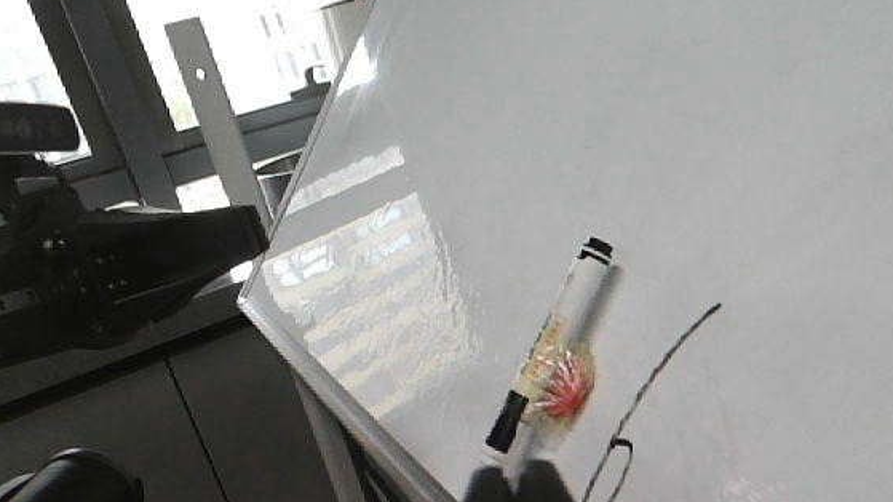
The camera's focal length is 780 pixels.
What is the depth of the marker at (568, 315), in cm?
36.0
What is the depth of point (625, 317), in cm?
35.9
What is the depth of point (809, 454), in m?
0.26
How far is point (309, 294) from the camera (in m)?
0.73
